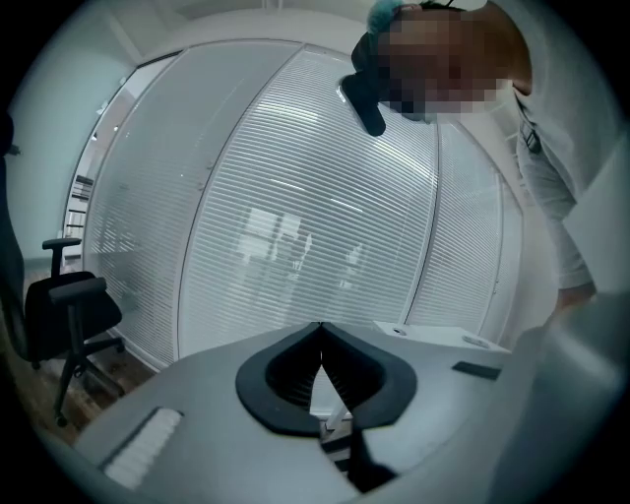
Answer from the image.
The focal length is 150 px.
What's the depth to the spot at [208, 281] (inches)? About 21.2 in
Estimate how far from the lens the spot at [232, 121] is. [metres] About 0.505 m
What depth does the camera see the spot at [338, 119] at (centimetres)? About 59.4 cm
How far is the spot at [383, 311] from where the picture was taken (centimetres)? About 66.2 cm
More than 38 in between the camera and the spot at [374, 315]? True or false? False
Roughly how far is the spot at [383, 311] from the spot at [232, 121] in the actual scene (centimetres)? About 116.2 cm
